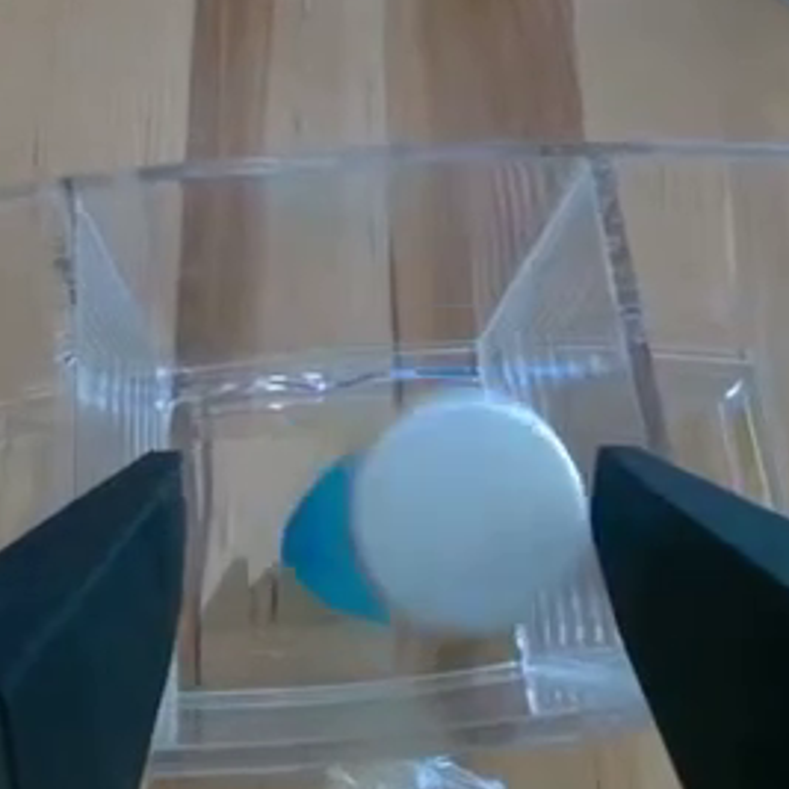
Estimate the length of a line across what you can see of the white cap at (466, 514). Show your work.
Physical size: about 2.1 cm
Edges: (385, 597), (552, 429)
Size in pixels = sqrt((552 - 385)^2 + (597 - 429)^2) = 237 px
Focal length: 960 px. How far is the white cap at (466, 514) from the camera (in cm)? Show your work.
Depth = focal length * physical size / size in pixels = 960 * 2.1 / 237 = 8.5 cm
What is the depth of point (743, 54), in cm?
21.4
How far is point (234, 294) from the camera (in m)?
0.194
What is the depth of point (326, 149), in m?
0.205
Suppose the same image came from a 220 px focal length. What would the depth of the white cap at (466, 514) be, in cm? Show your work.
Depth = focal length * physical size / size in pixels = 220 * 2.1 / 237 = 1.9 cm
